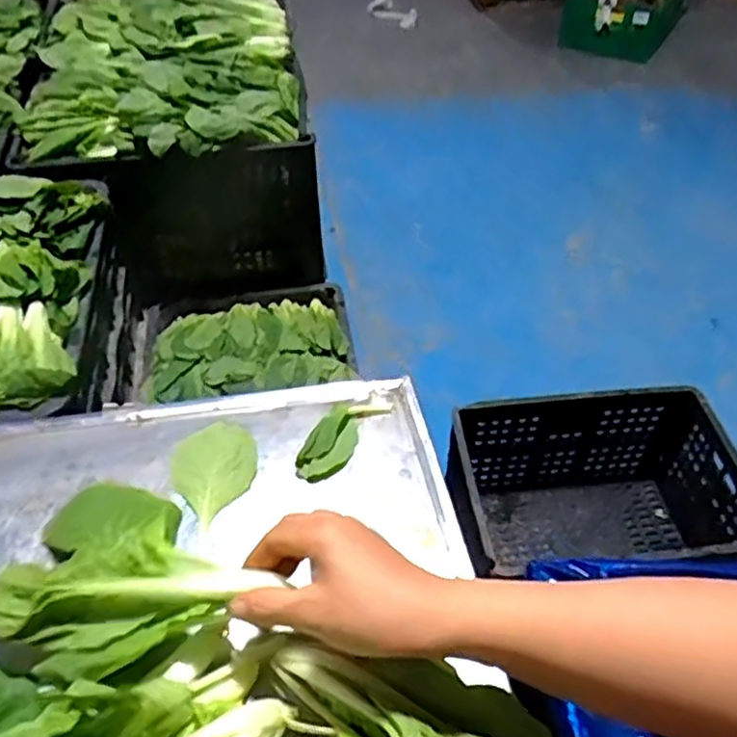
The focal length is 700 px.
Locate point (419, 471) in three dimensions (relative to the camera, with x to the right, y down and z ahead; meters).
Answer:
(0.040, 0.081, 0.545)

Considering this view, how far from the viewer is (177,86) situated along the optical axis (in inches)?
44.08

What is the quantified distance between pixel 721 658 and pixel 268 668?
251 mm

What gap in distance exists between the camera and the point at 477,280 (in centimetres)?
200.2

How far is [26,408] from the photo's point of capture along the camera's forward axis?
29.83 inches

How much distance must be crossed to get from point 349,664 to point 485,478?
100.5cm

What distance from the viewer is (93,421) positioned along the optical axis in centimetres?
56.6

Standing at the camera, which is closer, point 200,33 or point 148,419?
point 148,419

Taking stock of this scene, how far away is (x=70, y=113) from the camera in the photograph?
3.545 feet

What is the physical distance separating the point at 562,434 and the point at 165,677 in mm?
1044

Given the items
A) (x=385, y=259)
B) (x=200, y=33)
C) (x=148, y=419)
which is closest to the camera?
(x=148, y=419)

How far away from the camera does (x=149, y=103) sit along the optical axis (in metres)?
1.071

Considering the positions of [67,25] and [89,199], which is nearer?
[89,199]

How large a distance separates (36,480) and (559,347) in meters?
1.379

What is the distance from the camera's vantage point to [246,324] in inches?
46.01

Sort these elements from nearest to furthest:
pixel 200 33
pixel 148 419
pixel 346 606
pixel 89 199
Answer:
1. pixel 346 606
2. pixel 148 419
3. pixel 89 199
4. pixel 200 33

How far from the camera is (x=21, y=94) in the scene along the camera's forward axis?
1224mm

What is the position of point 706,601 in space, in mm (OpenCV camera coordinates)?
(167, 115, 341)

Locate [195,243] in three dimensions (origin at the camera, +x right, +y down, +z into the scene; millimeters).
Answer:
(-295, -212, 1192)

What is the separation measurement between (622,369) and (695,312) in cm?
21.2

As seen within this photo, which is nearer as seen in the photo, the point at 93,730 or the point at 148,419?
the point at 93,730

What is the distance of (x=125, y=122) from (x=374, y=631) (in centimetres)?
93.9

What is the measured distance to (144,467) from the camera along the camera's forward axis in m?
0.536
